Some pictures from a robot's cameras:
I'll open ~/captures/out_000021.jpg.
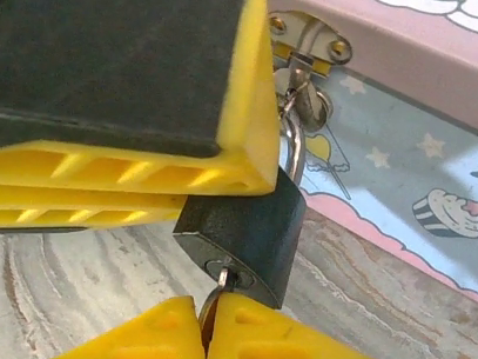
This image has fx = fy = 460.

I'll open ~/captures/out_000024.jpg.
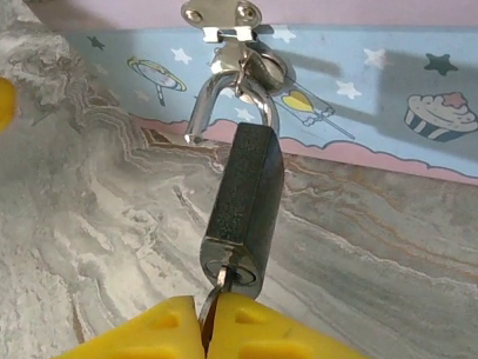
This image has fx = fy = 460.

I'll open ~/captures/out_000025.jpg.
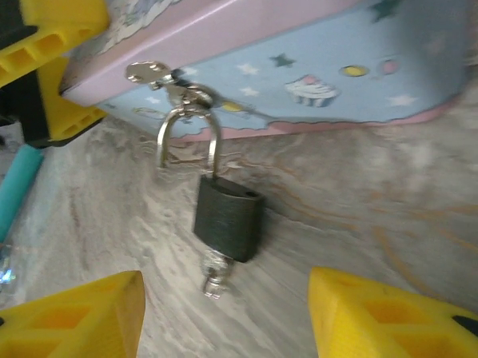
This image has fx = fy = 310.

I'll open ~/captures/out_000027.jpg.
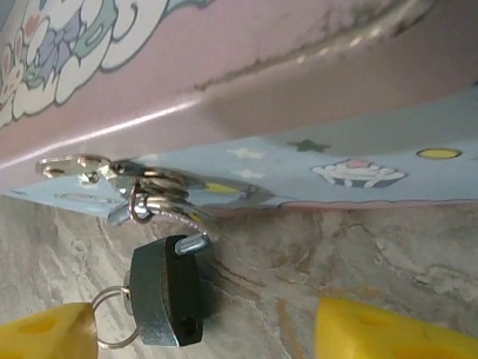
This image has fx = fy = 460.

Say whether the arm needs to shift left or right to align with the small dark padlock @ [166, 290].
left

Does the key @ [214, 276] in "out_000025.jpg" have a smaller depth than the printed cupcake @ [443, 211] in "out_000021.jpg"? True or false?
false

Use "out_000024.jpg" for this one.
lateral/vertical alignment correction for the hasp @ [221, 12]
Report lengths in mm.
4 millimetres to the right / 54 millimetres up

